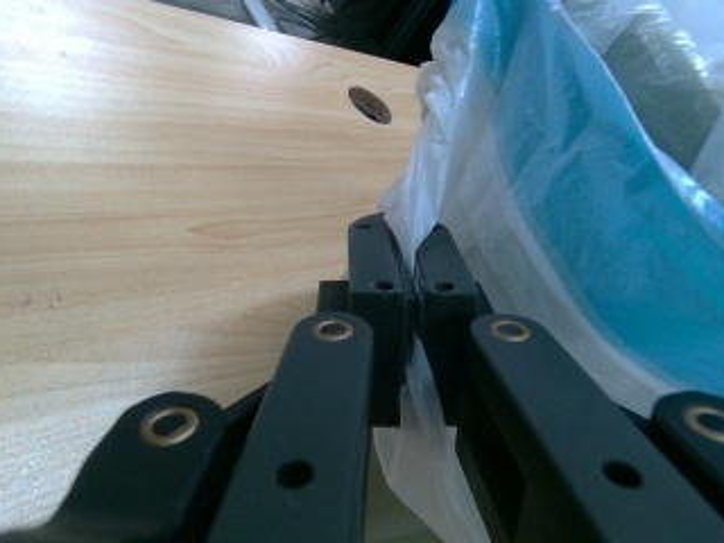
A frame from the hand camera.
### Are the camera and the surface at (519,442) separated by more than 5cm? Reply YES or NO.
YES

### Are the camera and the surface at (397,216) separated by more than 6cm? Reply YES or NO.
YES

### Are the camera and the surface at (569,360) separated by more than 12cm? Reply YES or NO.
NO

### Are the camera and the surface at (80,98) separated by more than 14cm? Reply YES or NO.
YES

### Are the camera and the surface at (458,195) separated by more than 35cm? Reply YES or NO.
NO

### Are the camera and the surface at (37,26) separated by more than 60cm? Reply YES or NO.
NO

